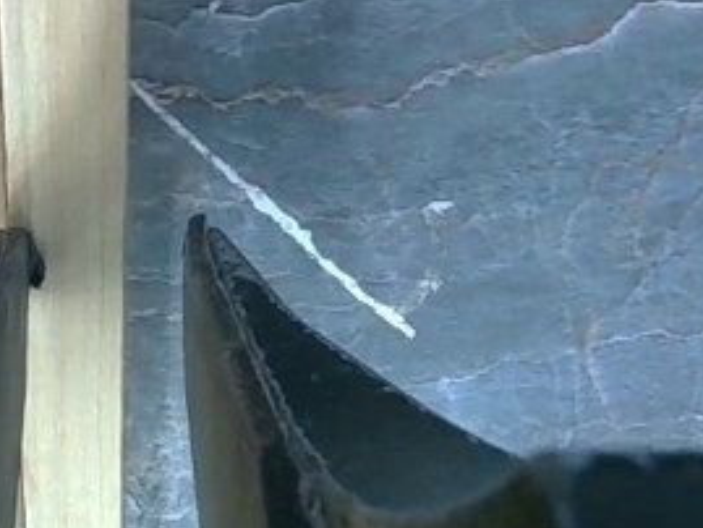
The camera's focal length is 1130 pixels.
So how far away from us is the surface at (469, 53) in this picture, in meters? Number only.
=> 0.154
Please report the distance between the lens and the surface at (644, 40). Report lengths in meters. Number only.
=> 0.156
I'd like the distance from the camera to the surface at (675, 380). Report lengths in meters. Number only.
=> 0.194
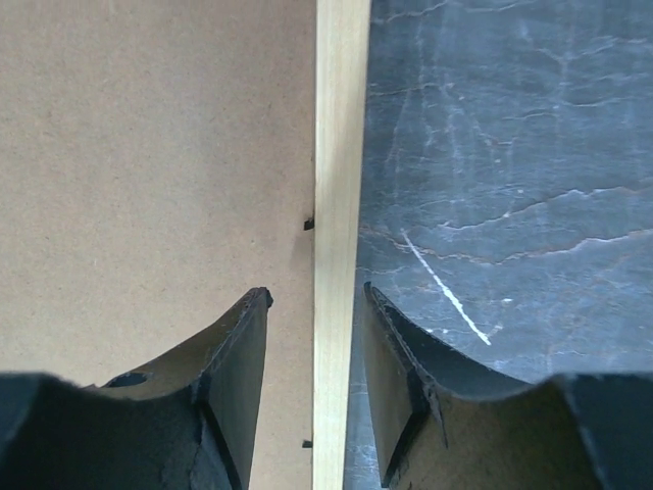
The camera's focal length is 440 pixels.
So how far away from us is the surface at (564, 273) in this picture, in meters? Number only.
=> 0.178
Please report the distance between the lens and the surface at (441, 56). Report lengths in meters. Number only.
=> 0.144
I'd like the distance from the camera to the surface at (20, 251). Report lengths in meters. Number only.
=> 0.179
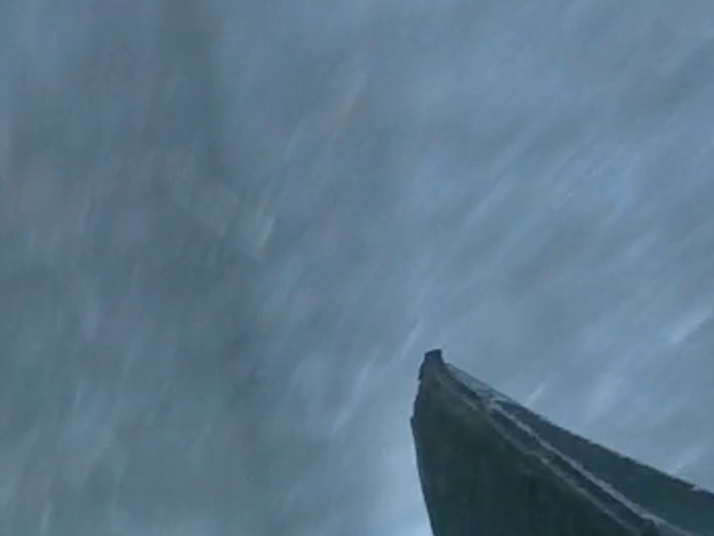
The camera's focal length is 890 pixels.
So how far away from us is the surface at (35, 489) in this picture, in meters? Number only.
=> 0.452
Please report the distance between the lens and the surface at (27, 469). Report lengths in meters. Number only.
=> 0.453
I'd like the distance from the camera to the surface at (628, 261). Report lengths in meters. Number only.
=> 0.461
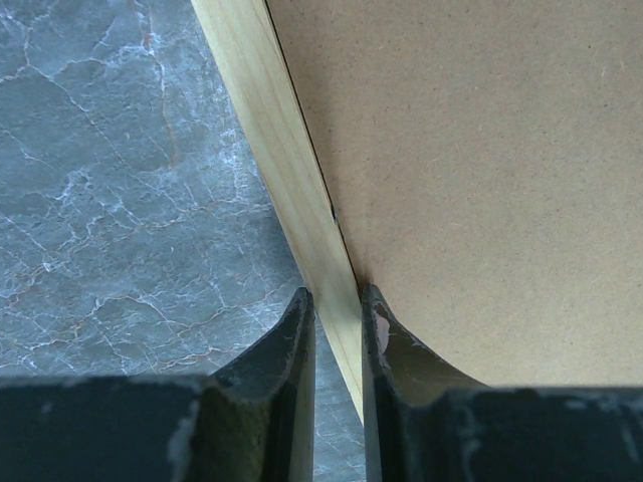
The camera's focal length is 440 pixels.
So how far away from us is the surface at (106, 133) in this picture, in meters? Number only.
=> 0.127
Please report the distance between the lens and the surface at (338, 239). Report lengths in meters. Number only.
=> 0.140
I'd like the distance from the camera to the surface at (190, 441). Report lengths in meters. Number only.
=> 0.033
